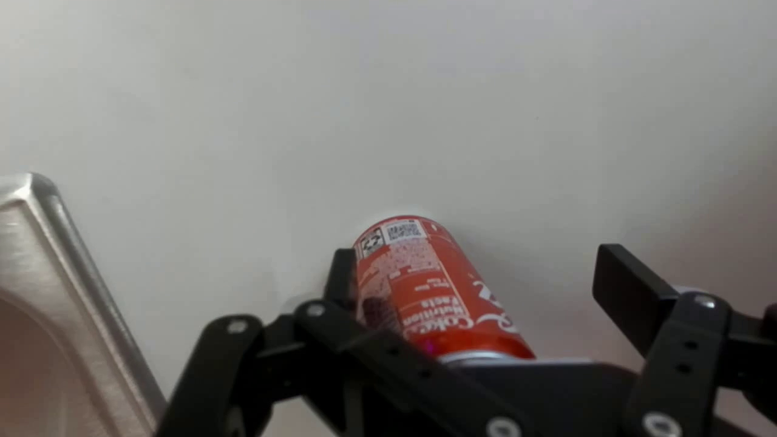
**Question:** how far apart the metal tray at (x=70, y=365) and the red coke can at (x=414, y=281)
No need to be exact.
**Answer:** 0.18m.

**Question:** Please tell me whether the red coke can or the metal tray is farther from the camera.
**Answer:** The metal tray.

